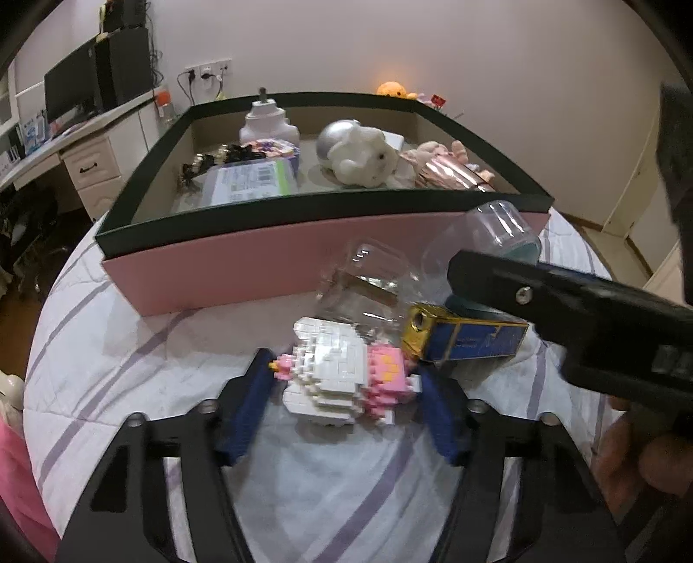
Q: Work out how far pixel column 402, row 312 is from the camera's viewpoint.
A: 0.120 meters
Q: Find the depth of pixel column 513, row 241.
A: 0.096 meters
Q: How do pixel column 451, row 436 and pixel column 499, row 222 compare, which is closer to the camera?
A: Pixel column 451, row 436
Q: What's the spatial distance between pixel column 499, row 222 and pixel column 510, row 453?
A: 0.094 meters
